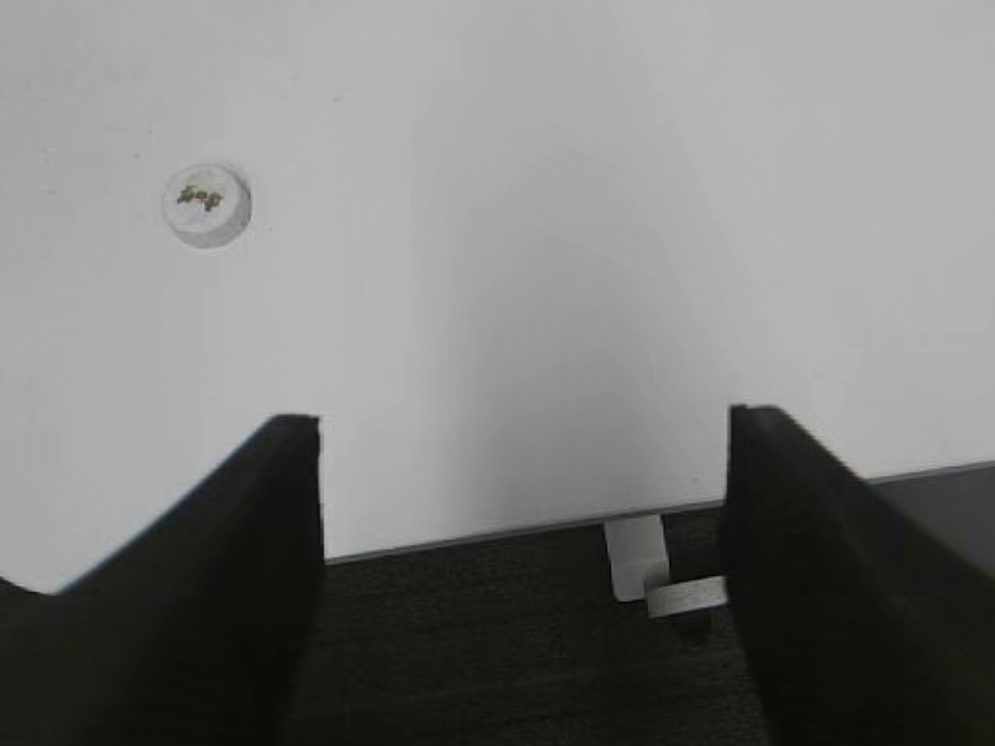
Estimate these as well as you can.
Measured at the fingertips, my distance to the white cap at (x=207, y=203) is 27 cm.
